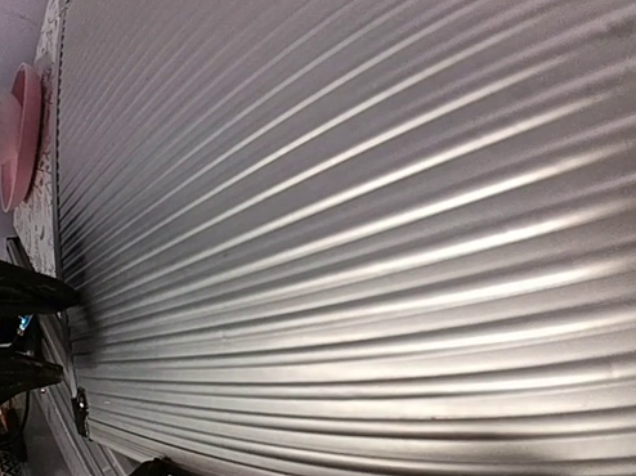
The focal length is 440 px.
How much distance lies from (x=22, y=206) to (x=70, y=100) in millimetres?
498

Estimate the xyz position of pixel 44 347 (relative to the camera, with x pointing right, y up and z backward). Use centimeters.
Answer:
(-30.9, -12.3, -41.9)

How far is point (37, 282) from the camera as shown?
0.386ft

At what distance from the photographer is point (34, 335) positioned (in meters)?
0.431

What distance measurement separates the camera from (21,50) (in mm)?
553

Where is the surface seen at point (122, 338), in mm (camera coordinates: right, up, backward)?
(-48, -25, -98)

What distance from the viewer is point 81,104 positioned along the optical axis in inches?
4.85

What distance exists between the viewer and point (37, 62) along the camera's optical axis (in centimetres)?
50.3

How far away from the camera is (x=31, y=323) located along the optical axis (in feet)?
1.429

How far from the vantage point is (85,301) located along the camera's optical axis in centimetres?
11.5

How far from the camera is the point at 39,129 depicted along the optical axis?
442 mm

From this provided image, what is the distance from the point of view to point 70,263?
12.6cm

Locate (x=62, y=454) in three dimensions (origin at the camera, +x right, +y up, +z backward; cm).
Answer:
(-28.5, -24.3, -39.2)
